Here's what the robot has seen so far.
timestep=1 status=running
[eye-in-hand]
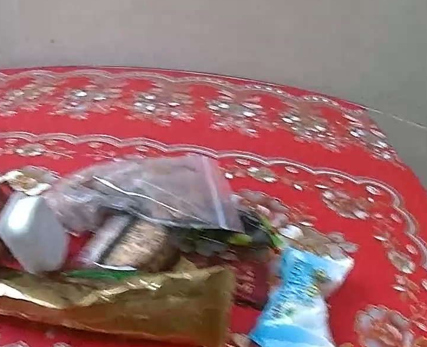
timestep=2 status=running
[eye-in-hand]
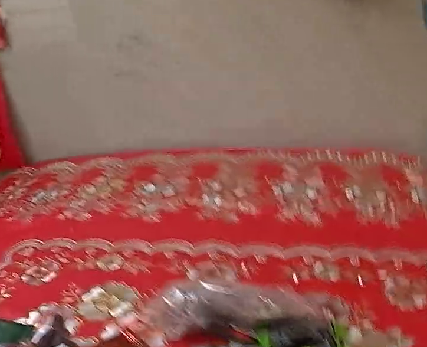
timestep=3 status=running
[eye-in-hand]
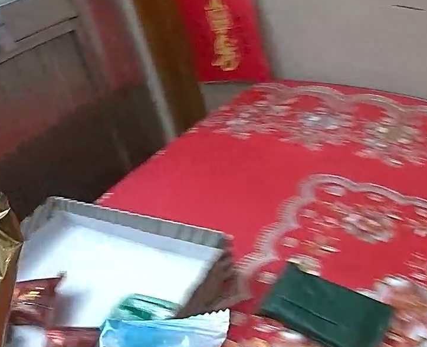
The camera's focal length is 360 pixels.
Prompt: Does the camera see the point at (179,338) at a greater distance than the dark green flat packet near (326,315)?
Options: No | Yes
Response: No

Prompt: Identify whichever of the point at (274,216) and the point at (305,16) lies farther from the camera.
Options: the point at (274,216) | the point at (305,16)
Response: the point at (305,16)

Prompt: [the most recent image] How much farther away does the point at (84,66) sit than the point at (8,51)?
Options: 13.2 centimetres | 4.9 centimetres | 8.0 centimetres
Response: 13.2 centimetres

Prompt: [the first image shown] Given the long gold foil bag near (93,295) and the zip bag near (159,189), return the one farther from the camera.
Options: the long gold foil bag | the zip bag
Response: the zip bag

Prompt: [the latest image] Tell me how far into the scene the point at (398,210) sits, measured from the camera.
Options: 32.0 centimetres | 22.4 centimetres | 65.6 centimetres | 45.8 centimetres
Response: 32.0 centimetres

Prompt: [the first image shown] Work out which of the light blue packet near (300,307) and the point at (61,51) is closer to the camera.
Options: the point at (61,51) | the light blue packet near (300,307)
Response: the light blue packet near (300,307)

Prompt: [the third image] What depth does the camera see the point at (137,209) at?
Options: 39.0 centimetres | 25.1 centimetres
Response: 39.0 centimetres

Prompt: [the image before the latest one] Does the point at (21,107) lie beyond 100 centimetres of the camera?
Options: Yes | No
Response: No

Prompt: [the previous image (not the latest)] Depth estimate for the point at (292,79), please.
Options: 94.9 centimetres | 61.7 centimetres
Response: 61.7 centimetres

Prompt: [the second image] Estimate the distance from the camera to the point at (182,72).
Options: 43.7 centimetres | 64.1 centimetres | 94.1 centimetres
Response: 64.1 centimetres

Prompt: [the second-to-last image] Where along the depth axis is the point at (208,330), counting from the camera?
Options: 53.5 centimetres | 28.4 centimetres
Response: 28.4 centimetres

